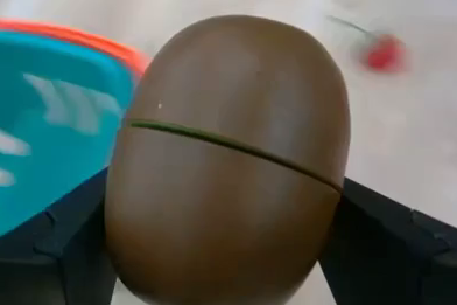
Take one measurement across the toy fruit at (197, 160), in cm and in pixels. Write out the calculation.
Actual span ≈ 4.9 cm
Endpoints: (118, 139), (338, 200)
Apparent span = √((338 - 118)² + (200 - 139)²) = 228 px
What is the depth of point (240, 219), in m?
0.070
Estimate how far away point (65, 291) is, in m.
0.061
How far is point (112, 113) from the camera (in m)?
0.268
